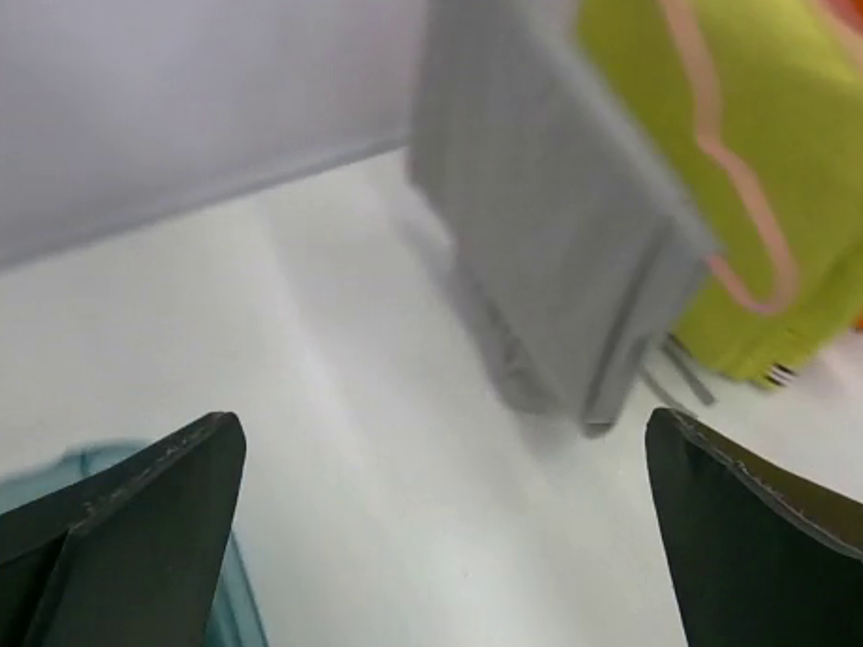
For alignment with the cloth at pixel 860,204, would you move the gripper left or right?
right
